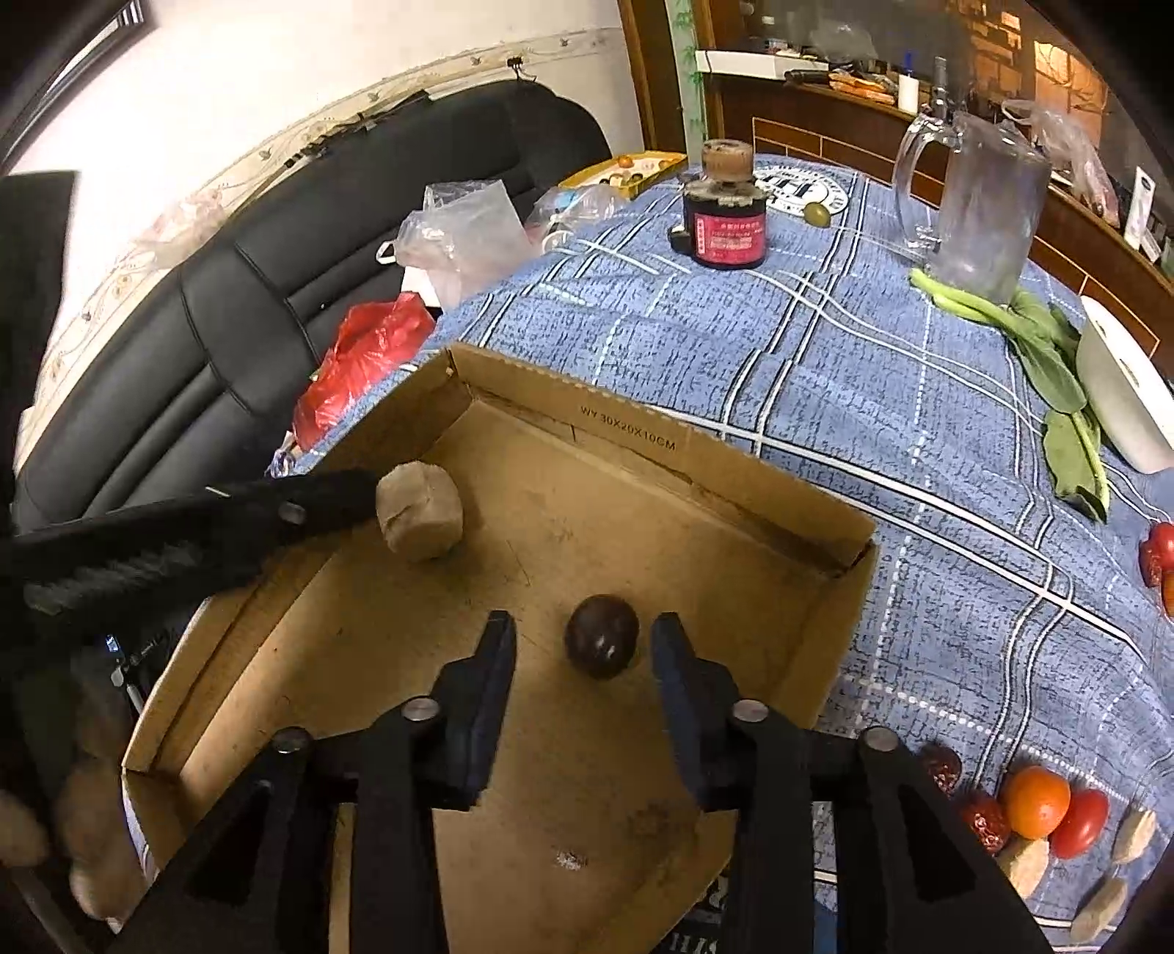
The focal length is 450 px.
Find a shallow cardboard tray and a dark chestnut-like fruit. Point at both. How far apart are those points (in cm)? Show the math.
Shallow cardboard tray: pixel (585, 849), depth ≈ 11.6 cm
Dark chestnut-like fruit: pixel (601, 634), depth ≈ 13.8 cm
Difference across the image ≈ 7.2 cm
Depth difference = 13.8 - 11.6 = 2.2 cm
Total distance = sqrt(difference across the image^2 + depth difference^2) = sqrt(7.2^2 + 2.2^2) = 7.5 cm
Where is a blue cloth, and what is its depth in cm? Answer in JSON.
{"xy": [825, 332], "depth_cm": 21.3}
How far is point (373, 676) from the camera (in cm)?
15.8
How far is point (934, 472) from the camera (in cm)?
14.0
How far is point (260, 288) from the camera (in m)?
0.637
